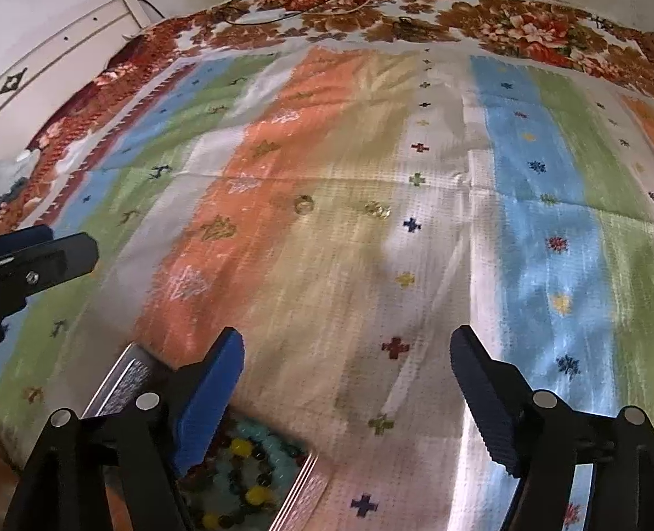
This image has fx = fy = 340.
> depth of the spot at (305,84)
I'd estimate 0.496 m.
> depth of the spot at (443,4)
I'd estimate 0.629 m.
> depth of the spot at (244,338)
I'd estimate 0.259 m.
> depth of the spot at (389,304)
I'd estimate 0.260 m.
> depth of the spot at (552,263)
I'd estimate 0.254 m.
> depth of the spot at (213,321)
I'd estimate 0.273 m.
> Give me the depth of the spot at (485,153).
About 0.336 m from the camera.
